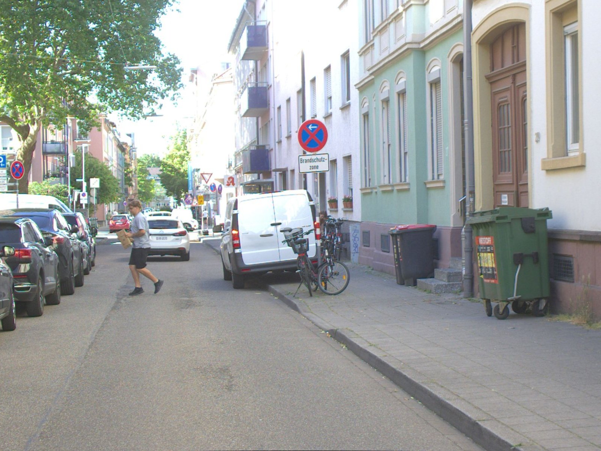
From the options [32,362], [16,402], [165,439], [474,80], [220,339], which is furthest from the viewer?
[474,80]

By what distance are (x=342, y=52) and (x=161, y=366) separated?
25.4 m

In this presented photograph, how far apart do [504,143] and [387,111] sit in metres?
8.64

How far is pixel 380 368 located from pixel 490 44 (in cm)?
819

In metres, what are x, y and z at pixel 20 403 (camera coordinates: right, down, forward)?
(-2.30, 1.45, 10.57)

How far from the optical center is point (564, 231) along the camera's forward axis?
1601 centimetres

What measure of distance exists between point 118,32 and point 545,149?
5454cm

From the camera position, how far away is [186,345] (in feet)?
49.4

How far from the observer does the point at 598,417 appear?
8.77 m

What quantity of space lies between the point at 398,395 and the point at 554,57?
7028mm

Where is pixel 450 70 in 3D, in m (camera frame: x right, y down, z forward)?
(2.66, -2.74, 22.87)

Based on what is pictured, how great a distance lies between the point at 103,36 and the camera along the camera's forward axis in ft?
221

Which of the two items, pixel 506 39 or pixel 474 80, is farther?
pixel 474 80

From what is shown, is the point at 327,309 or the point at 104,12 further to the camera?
the point at 104,12

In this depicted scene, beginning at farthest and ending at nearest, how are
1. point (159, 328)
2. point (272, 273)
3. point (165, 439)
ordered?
point (272, 273) > point (159, 328) > point (165, 439)

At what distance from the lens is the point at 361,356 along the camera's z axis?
13949 mm

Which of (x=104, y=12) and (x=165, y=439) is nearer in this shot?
(x=165, y=439)

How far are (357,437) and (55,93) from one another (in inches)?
2431

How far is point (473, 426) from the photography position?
8.94 meters

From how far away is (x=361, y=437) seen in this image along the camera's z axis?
8.98 m

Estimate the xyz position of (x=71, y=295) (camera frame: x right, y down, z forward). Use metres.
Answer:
(-3.95, 1.20, 22.23)

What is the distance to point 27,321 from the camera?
57.2 ft

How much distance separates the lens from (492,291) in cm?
1637
